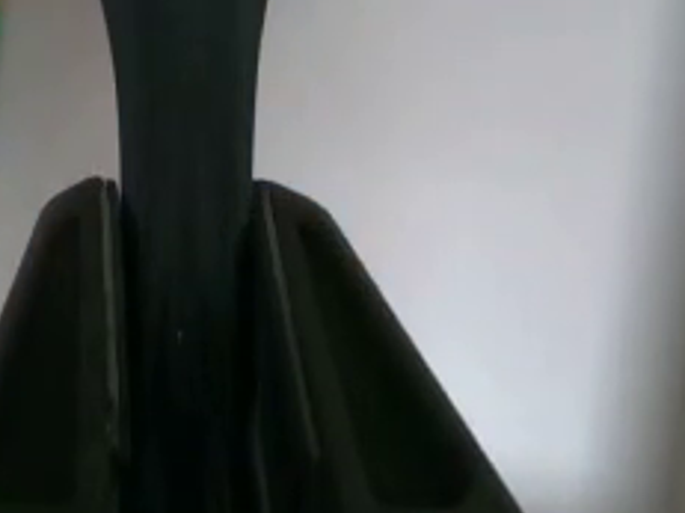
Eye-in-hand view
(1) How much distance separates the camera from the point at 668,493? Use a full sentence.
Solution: The distance between the lens and the point at 668,493 is 33.6 centimetres.
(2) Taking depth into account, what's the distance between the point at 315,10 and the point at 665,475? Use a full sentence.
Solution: The estimated distance from the point at 665,475 to the point at 315,10 is 18.3 centimetres.
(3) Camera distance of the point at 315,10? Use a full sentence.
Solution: The distance between the lens and the point at 315,10 is 30.2 centimetres.
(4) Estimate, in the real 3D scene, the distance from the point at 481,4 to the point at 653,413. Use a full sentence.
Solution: The distance of the point at 481,4 from the point at 653,413 is about 14.0 centimetres.
